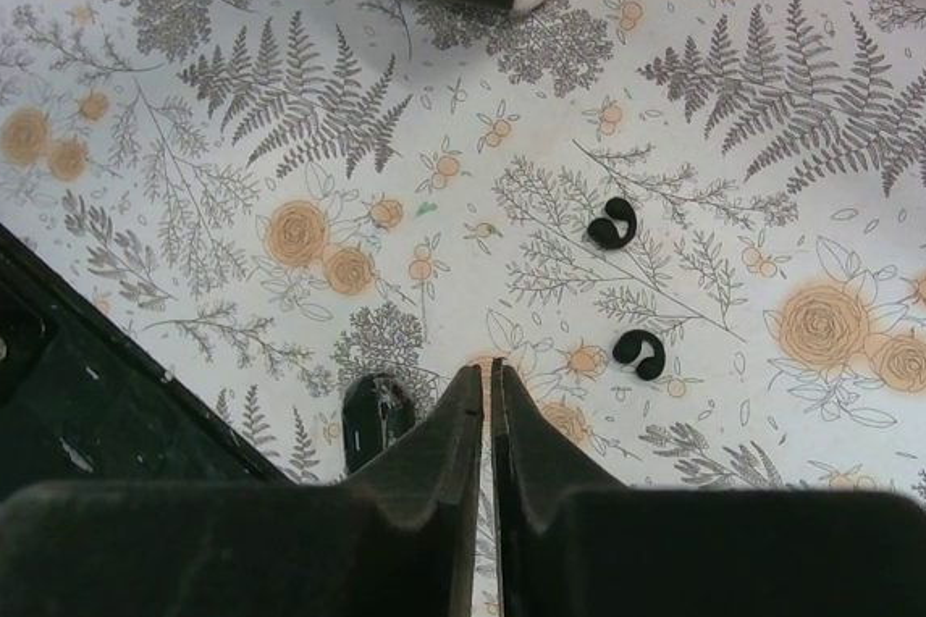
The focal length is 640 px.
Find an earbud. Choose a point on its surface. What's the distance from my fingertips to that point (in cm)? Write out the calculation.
Where the fingertips would meet: pixel (485, 381), depth ≈ 14.9 cm
Earbud: pixel (618, 210), depth ≈ 33.0 cm
Ahead = object depth - fingertip depth = 33.0 - 14.9 = 18.1 cm
Right of the fingertips ≈ 6.7 cm
Down from the fingertips ≈ -6.5 cm
Straight-line distance = √(ahead² + right² + down²) = √(18.1² + 6.7² + (-6.5)²) = 20.4 cm
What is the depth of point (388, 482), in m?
0.08
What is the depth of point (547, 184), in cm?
34.7
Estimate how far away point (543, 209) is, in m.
0.35
